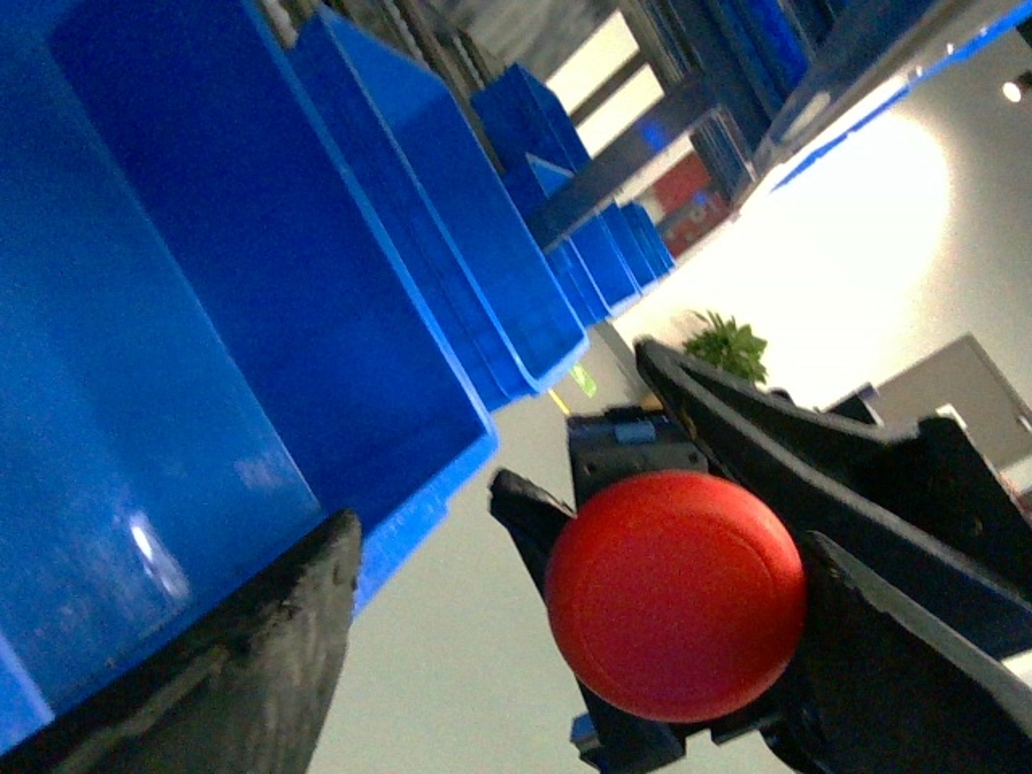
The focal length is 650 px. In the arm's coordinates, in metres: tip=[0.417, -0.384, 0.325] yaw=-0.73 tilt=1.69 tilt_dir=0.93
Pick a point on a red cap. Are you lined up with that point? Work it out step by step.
Red cap: at (676, 595)
Where the gripper would land, going straight down: (571, 530)
Offset right in the picture ≈ 0.013 m
Offset up in the picture ≈ -0.013 m
Picture right, in the arm's axes = (cos(yaw), sin(yaw)) = (cos(-0.73), sin(-0.73)) = (0.745, -0.667)
Picture up, in the arm's axes = (-sin(yaw), cos(yaw)) = (0.667, 0.745)
Move = offset right × picture right + offset up × picture up = 0.013 × (0.745, -0.667) + (-0.013) × (0.667, 0.745) = (0.001, -0.018) m
Target = tip + move = (0.417, -0.384) + (0.001, -0.018) = (0.418, -0.402) m
Distance to move = √(0.001² + (-0.018)²) = 0.018 m
Lined up (within 0.02 m)? 0.018 < 0.02, so yes
